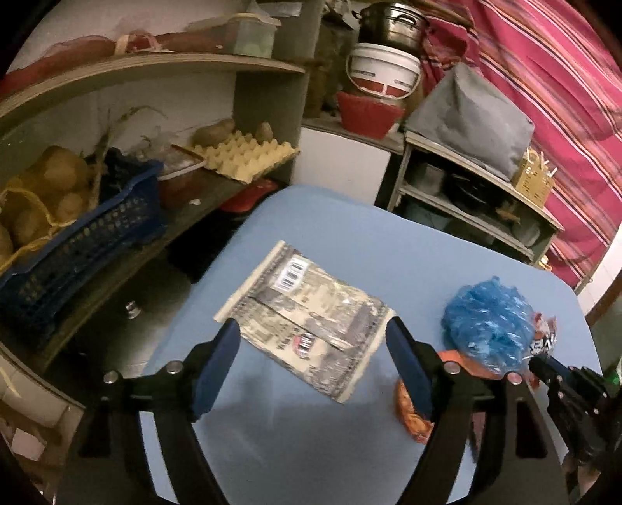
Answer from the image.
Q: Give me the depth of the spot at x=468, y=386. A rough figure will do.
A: About 6cm.
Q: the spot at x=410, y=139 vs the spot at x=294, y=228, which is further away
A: The spot at x=410, y=139.
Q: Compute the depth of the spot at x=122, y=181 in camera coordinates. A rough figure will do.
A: About 35cm.
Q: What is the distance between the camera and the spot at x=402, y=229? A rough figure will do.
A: About 33cm.
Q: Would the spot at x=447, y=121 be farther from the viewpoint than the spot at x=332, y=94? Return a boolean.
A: False
